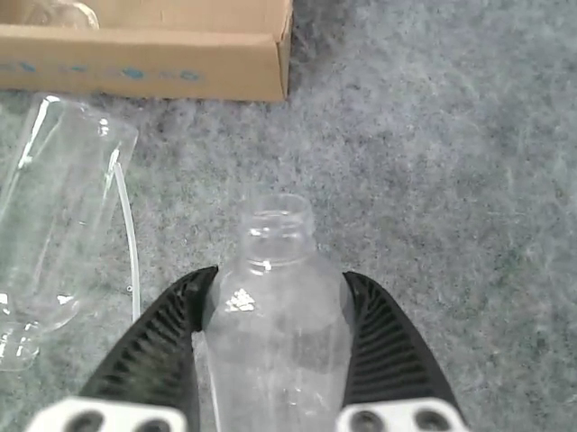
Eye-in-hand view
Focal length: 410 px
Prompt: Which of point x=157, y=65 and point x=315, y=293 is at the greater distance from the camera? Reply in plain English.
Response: Comparing point x=315, y=293 and point x=157, y=65, the more distant object is point x=157, y=65.

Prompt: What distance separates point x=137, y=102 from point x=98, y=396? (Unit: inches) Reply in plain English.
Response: From point x=137, y=102 to point x=98, y=396 it is 6.0 inches.

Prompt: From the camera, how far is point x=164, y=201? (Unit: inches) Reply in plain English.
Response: As far as I can tell, point x=164, y=201 is 7.6 inches from the camera.

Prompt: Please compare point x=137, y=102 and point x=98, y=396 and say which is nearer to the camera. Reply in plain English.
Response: Between point x=137, y=102 and point x=98, y=396, the lens is nearest to point x=98, y=396.

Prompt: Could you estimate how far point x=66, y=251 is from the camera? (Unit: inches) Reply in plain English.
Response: From where the picture was taken, point x=66, y=251 is about 7.7 inches away.

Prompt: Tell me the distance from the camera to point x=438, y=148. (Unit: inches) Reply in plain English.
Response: The camera is separated from point x=438, y=148 by 7.2 inches.

